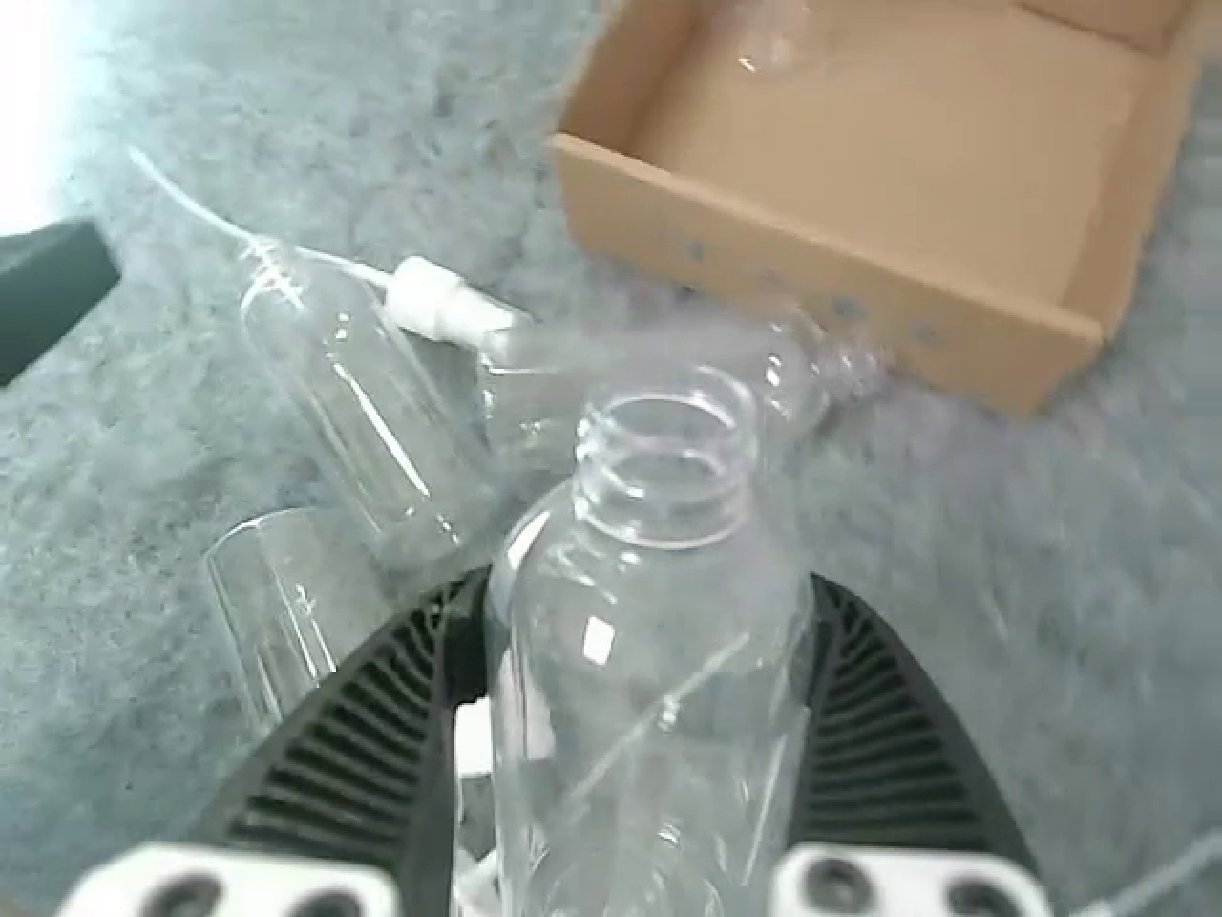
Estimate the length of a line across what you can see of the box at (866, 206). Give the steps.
Physical span: about 17.3 cm
Opposite edges: (566, 206), (1156, 206)
Apparent span = 1156 - 566 = 590 px
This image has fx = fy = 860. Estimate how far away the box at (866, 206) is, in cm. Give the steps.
Distance = focal length * physical span / apparent span = 860 * 17.3 / 590 = 25.2 cm
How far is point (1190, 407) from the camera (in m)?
0.275
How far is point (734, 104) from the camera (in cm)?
32.4
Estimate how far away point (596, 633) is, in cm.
11.8
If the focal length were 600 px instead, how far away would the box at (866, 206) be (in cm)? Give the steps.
Distance = focal length * physical span / apparent span = 600 * 17.3 / 590 = 17.6 cm
